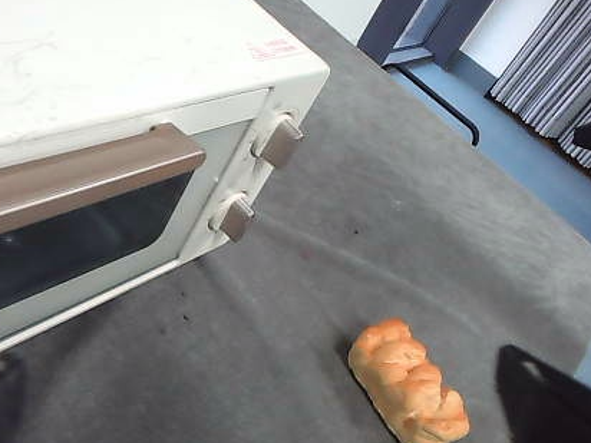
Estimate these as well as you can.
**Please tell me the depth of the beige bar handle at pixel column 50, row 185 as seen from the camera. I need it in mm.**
253 mm

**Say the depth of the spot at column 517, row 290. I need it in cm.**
75 cm

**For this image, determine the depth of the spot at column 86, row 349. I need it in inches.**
17 in

